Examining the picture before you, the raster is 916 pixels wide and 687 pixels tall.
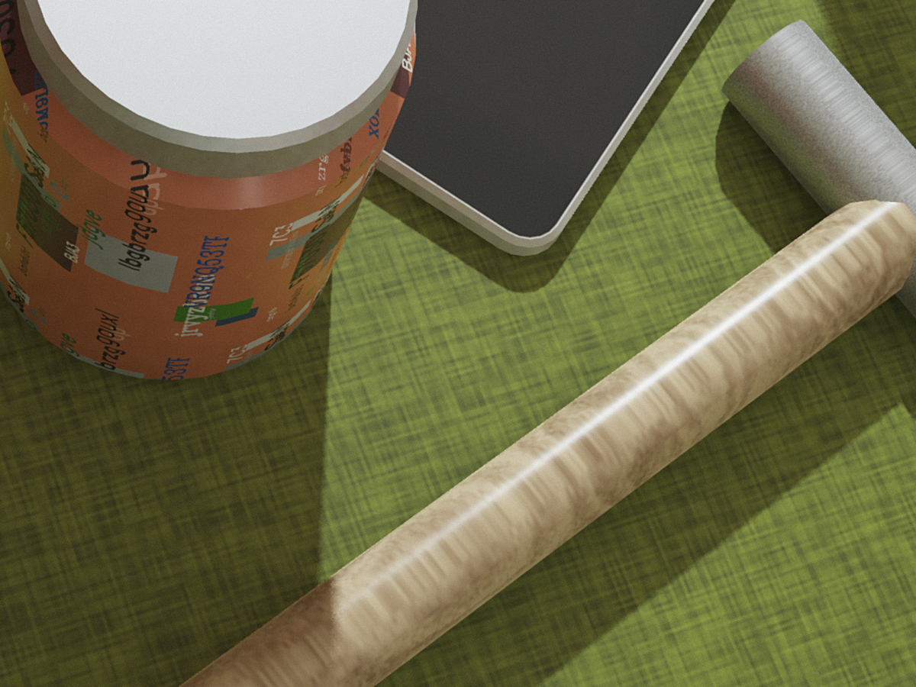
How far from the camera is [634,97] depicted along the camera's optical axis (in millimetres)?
609

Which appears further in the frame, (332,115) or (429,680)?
(429,680)

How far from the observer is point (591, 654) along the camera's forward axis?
560 millimetres

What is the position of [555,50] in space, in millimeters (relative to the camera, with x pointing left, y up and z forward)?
(-24, 73, 609)

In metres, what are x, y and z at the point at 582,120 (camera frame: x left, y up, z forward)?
(-0.030, 0.055, 0.604)

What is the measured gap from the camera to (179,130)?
1.499 feet

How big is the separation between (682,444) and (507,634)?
59 mm

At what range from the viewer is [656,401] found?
560 mm

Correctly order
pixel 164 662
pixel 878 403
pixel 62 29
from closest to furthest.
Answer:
1. pixel 62 29
2. pixel 164 662
3. pixel 878 403

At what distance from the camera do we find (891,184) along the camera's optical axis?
0.59m

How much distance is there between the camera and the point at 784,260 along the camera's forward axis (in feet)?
1.92

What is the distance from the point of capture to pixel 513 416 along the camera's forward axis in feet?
1.90

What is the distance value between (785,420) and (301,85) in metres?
0.18

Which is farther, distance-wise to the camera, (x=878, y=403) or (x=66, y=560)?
(x=878, y=403)

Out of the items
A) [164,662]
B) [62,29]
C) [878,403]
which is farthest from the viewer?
[878,403]

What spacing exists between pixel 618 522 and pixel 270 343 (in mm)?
92

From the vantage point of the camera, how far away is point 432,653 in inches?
21.73

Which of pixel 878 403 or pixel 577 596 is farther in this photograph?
pixel 878 403

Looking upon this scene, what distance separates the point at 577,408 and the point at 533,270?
4.8 cm

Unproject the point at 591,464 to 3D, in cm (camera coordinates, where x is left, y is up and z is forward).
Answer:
(-3.0, -2.7, 55.0)

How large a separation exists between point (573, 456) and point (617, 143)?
3.68 inches

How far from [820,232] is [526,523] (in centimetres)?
11.0

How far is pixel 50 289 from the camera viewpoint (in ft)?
1.74
